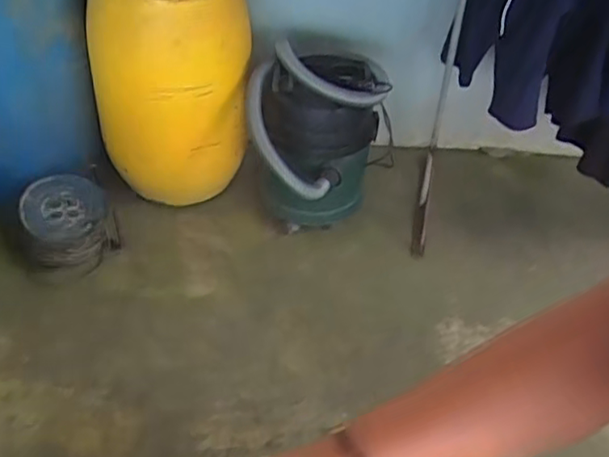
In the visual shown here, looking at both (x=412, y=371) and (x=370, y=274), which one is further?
(x=370, y=274)

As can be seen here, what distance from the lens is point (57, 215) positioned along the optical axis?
1.836 m

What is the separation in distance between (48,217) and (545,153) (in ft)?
5.623

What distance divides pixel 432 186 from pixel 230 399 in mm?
966

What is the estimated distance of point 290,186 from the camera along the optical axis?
5.787ft

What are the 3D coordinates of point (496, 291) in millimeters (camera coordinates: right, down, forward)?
(609, 201, 2006)

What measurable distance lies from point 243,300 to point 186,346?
0.222m

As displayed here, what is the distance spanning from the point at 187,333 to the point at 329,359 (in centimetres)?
39.4

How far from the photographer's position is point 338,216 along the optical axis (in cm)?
197.7

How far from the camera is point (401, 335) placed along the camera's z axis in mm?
1832

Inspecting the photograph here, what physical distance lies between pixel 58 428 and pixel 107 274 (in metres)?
0.451

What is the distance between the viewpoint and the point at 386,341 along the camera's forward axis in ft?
5.941

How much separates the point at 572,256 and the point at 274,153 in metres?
1.069

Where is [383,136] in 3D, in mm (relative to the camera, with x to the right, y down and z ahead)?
(251, -293, 2018)

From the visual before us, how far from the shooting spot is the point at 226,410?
158.0 cm

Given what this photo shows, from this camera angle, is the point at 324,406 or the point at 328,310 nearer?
the point at 324,406

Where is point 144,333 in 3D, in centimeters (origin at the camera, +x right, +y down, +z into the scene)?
(-43.1, 28.3, 170.8)

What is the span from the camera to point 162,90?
1740 mm

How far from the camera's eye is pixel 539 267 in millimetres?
2043

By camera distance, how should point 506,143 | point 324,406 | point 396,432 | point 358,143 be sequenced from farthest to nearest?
1. point 506,143
2. point 358,143
3. point 324,406
4. point 396,432

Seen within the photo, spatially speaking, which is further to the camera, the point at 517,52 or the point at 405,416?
the point at 517,52

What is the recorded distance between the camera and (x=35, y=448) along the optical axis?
57.92 inches

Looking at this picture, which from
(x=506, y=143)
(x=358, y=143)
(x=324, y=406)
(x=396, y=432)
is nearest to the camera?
(x=396, y=432)
